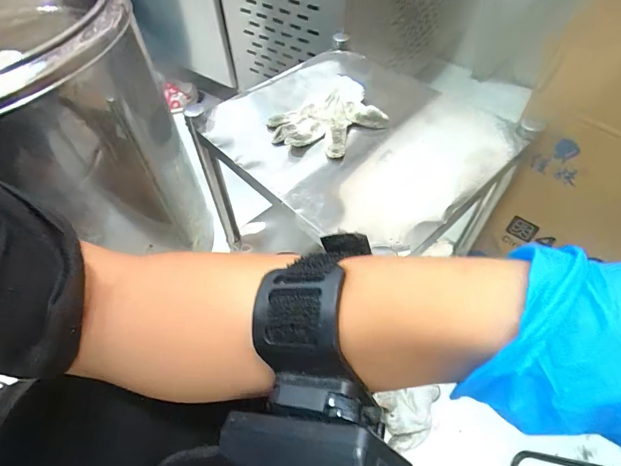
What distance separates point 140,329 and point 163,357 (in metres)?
0.018

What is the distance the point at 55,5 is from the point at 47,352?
667mm

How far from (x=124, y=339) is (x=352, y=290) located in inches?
4.69

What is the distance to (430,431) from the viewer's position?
1.939 feet

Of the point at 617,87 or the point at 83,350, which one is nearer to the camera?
the point at 83,350

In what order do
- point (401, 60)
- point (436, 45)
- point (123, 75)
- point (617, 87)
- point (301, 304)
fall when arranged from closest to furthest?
point (301, 304), point (617, 87), point (123, 75), point (401, 60), point (436, 45)

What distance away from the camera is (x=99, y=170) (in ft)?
1.741

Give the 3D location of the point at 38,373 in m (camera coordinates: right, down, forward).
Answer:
(-0.139, 0.072, 0.180)

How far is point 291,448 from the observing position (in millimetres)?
120

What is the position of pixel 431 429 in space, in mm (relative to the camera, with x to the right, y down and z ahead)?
(204, 331, 592)

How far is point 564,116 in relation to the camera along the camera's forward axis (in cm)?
45.1

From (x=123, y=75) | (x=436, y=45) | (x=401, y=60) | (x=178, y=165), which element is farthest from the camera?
(x=436, y=45)

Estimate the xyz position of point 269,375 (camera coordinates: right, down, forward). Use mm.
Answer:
(-17, 58, 144)

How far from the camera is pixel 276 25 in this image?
695 mm

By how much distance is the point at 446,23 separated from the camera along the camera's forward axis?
103.2 centimetres

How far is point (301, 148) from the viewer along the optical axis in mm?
500

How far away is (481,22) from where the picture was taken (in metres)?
1.089

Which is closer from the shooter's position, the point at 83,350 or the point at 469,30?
the point at 83,350

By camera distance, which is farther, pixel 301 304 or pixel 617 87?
pixel 617 87

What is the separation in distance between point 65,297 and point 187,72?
1.033 meters

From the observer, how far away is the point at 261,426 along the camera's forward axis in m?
0.136

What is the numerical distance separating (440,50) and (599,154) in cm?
80.0

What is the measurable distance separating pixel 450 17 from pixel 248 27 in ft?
2.022
